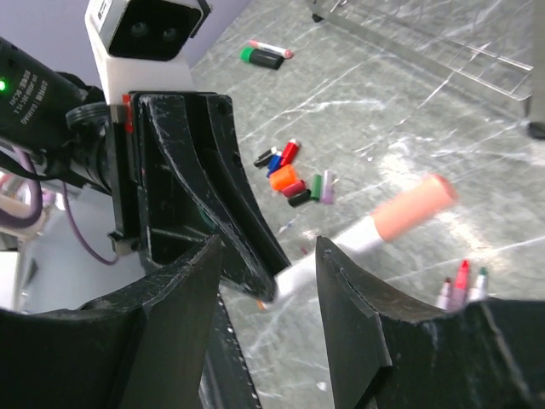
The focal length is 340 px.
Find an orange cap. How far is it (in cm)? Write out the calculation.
Position in the image: (284, 176)
Edge pixels: (270, 185), (294, 171)
Span in pixels = √((294 − 270)² + (185 − 171)²) = 28 px
Actual span ≈ 3.7 cm
Distance = focal length × actual span / span in pixels = 340 × 3.7 / 28 = 44.9 cm
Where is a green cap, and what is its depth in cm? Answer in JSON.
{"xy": [247, 51], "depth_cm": 59.7}
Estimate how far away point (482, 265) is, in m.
0.282
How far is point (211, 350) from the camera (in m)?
0.410
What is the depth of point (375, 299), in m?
0.078
